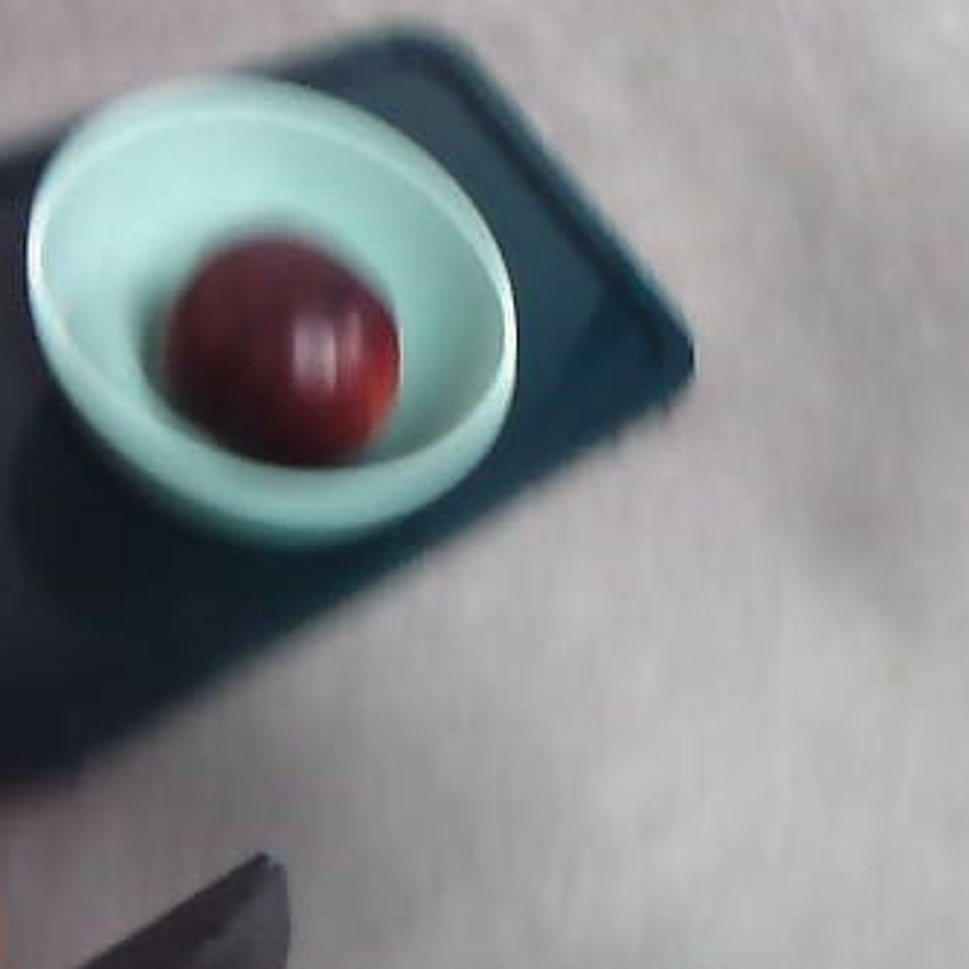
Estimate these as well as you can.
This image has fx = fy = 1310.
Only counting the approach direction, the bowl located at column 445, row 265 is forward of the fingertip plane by 28.7 cm.
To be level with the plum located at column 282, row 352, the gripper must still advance 22.7 cm.
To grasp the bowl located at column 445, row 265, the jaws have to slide left.
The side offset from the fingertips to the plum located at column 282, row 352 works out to 9.6 cm left.
